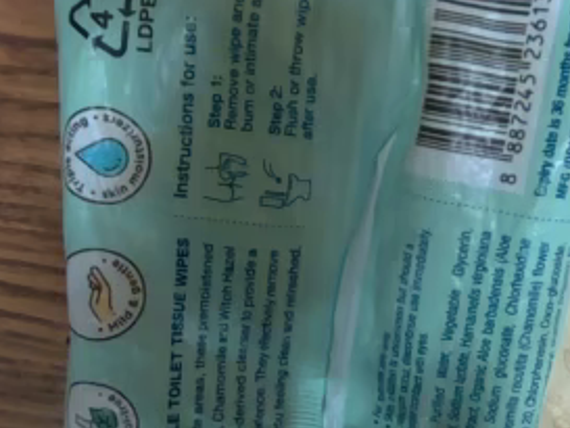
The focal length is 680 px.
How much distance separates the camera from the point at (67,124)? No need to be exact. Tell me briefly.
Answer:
9 cm.
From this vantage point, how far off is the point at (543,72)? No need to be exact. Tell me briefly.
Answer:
8 cm.
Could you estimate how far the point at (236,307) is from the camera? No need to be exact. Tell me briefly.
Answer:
Depth: 9 cm.
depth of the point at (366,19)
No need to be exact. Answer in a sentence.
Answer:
It's about 8 cm away.
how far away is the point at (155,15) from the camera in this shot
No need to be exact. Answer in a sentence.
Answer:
Its depth is about 9 cm.
